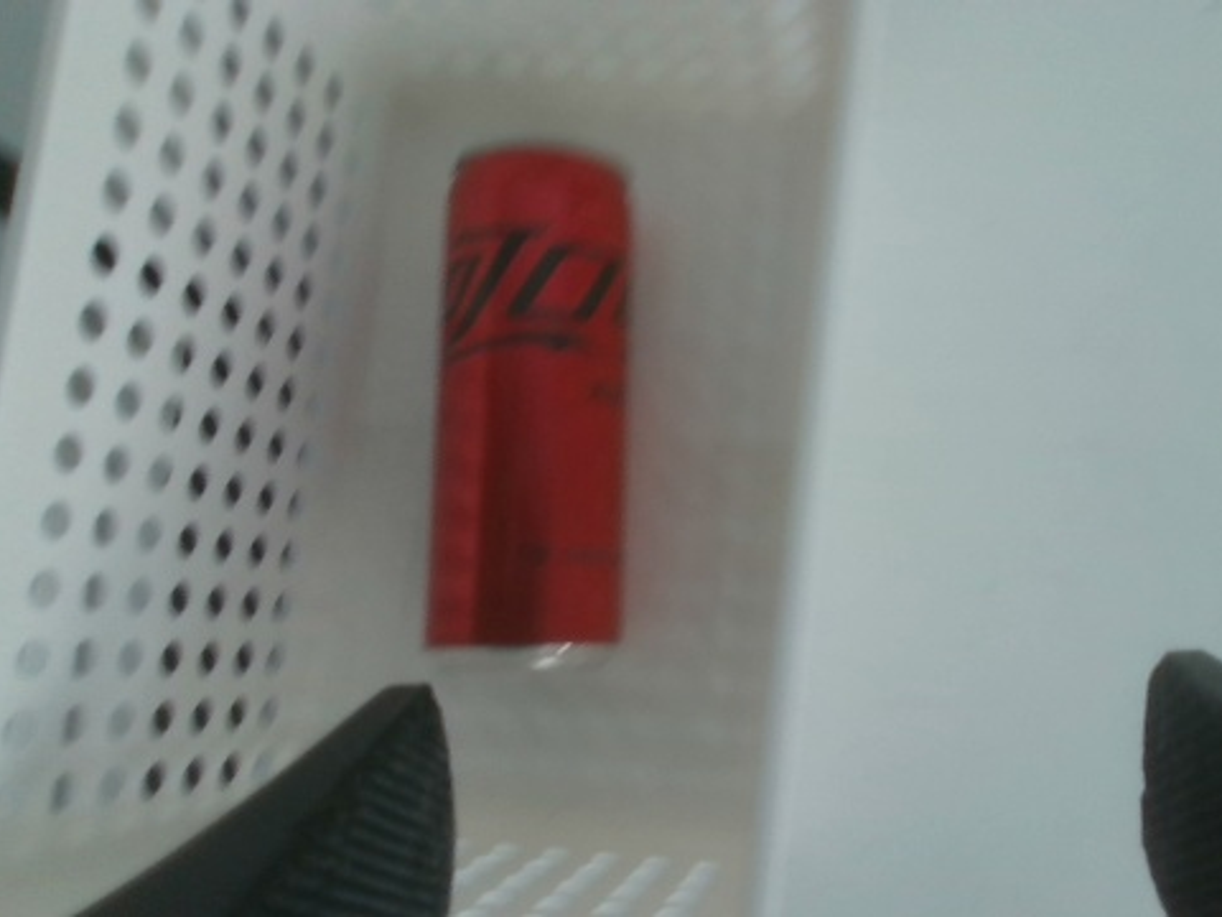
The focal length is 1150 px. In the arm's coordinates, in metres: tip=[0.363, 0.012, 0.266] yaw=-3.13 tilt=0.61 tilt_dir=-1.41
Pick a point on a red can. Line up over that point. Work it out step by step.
Red can: at (533, 396)
Where the gripper would land: (880, 721)
Gap right in the picture ≈ -0.086 m
Gap up in the picture ≈ 0.089 m
Picture right, in the arm's axes = (cos(yaw), sin(yaw)) = (cos(-3.13), sin(-3.13)) = (-1.000, -0.012)
Picture up, in the arm's axes = (-sin(yaw), cos(yaw)) = (0.012, -1.000)
Move = gap right × picture right + gap up × picture up = -0.086 × (-1.000, -0.012) + 0.089 × (0.012, -1.000) = (0.087, -0.088) m
Goal = tip + move = (0.363, 0.012) + (0.087, -0.088) = (0.450, -0.076) m
Distance to move = √(0.087² + (-0.088)²) = 0.124 m
Lined up before moving (within 0.02 m)? 0.124 ≥ 0.02, so no
